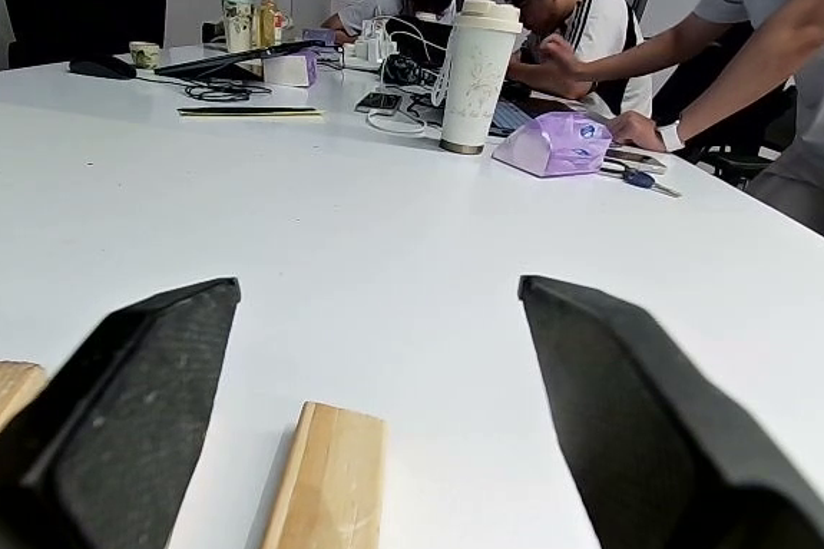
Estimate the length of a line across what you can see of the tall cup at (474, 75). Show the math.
Physical span: about 7.3 cm
Opposite edges: (448, 67), (502, 84)
Apparent span = sqrt((502 - 448)^2 + (84 - 67)^2) = 57 px
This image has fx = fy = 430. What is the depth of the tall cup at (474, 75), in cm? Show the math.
Distance from the camera = focal length * physical span / apparent span = 430 * 7.3 / 57 = 55.1 cm
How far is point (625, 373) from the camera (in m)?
0.061
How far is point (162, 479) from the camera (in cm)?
6.7
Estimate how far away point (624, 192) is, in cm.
53.3
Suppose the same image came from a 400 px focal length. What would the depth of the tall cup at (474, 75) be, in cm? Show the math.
Distance from the camera = focal length * physical span / apparent span = 400 * 7.3 / 57 = 51.2 cm
